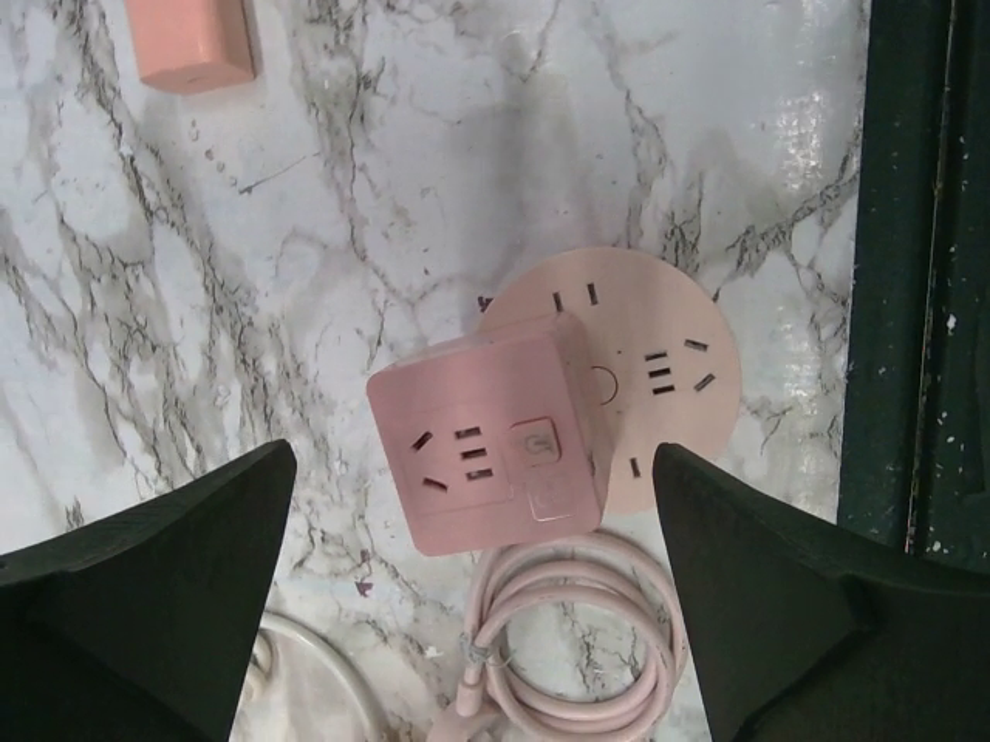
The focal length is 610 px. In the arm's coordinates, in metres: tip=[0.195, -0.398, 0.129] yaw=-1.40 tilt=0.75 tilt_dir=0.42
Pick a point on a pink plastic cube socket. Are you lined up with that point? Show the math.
Pink plastic cube socket: at (488, 455)
Spot straight below the gripper: (494, 433)
Error right in the image ≈ -0.002 m
Error up in the image ≈ -0.007 m
Image right, in the arm's axes = (cos(yaw), sin(yaw)) = (cos(-1.40), sin(-1.40)) = (0.170, -0.985)
Image up, in the arm's axes = (-sin(yaw), cos(yaw)) = (0.985, 0.170)
Move = error right × image right + error up × image up = -0.002 × (0.170, -0.985) + (-0.007) × (0.985, 0.170) = (-0.007, 0.001) m
New position = tip + move = (0.195, -0.398) + (-0.007, 0.001) = (0.188, -0.397) m
Length of the move = √((-0.007)² + 0.001²) = 0.007 m
Lined up (within 0.02 m)? 0.007 < 0.02, so yes
